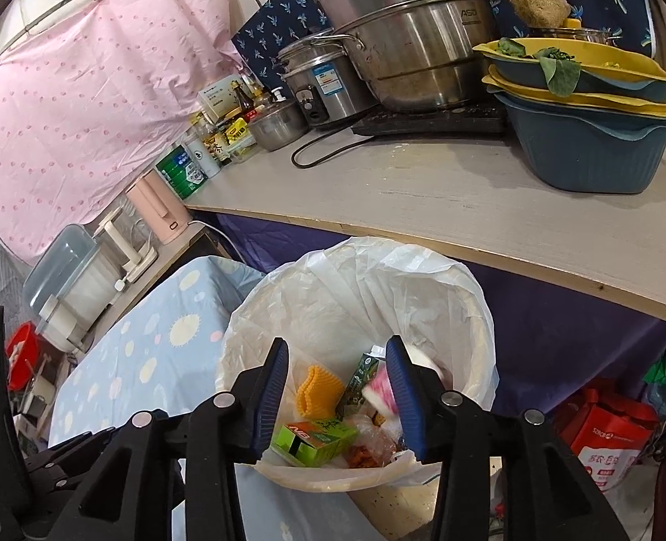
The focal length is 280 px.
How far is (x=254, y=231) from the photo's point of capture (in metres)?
0.790

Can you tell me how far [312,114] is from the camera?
2.093 feet

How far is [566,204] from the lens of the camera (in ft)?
0.656

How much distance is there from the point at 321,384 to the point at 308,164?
1.322 feet

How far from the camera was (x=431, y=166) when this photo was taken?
0.342 m

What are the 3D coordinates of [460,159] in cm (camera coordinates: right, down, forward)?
(16.5, -14.5, 32.7)

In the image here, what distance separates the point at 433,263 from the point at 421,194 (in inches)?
4.30

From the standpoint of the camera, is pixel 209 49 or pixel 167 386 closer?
pixel 167 386

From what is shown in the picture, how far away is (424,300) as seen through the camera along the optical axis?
0.932ft

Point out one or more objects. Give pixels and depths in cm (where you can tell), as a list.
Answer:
- rice cooker (321,90): 57.4 cm
- pink paper cup (379,391): 30.7 cm
- orange foam net (318,391)
- green carton (360,378): 37.4 cm
- green box (317,440): 22.6 cm
- white plastic bag (427,284): 25.6 cm

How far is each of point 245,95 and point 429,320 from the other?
1115mm

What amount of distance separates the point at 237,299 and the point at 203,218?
0.521 metres

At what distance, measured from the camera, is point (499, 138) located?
0.325m

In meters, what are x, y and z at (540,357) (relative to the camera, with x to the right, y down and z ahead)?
(0.366, 0.153, 0.389)

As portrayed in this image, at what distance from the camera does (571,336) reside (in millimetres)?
307

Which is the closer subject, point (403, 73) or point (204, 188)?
point (403, 73)

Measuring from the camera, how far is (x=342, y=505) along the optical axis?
0.795 feet

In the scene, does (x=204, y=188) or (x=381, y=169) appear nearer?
(x=381, y=169)
